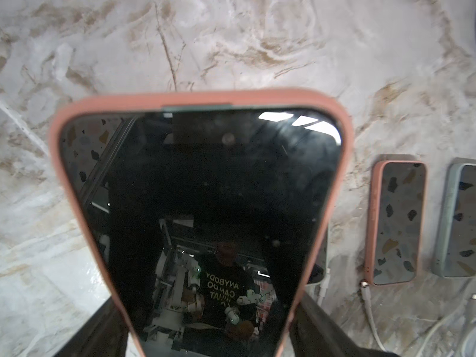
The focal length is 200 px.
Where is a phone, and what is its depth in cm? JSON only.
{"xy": [399, 177], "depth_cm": 24.5}
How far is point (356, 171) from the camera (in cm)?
24.4
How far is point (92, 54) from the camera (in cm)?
17.8
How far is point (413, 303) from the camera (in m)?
0.279
